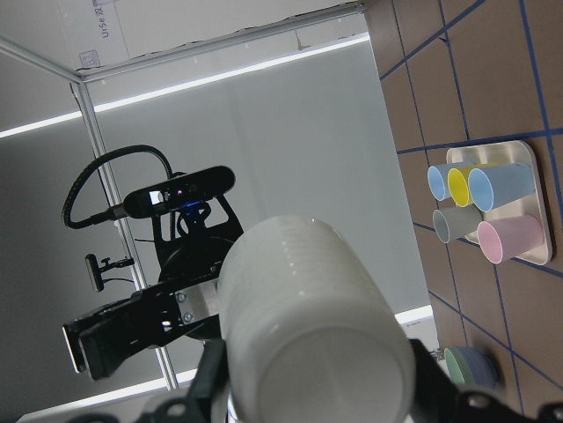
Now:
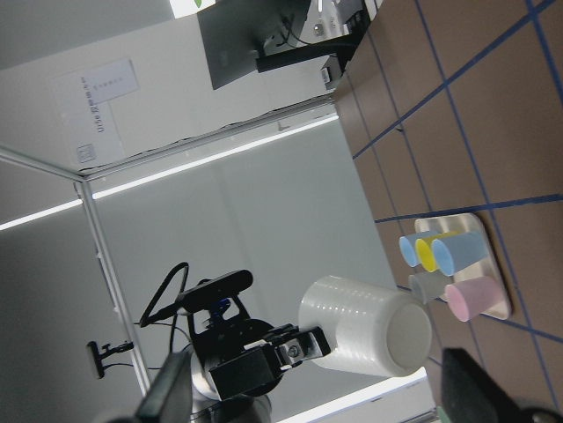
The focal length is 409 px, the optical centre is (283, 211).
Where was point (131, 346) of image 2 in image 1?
[131, 262]
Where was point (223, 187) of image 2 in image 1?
[233, 108]
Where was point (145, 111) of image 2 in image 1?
[153, 17]
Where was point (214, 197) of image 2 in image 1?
[223, 119]
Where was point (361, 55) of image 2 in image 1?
out of view
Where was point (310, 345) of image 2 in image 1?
moved
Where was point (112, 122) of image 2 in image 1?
[117, 27]
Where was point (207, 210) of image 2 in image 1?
[215, 131]
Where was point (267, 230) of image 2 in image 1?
[278, 158]
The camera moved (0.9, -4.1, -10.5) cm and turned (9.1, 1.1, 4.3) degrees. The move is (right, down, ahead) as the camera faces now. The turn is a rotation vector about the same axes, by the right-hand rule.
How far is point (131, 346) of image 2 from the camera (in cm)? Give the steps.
Match in image 1: (131, 262)
Lens distortion: small
Corrected for the turn = (131, 262) rotated by (-9.1, -1.1, -4.3) degrees = (123, 343)
Parallax in x = 123 - 131 = -8 px, too small to triangulate
Estimated depth ≈ 137.2 cm
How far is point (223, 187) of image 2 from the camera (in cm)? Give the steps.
Match in image 1: (233, 108)
Lens distortion: small
Corrected for the turn = (233, 108) rotated by (-9.1, -1.1, -4.3) degrees = (221, 179)
Parallax in y = 179 - 187 = -8 px, too small to triangulate
Estimated depth ≈ 250.0 cm
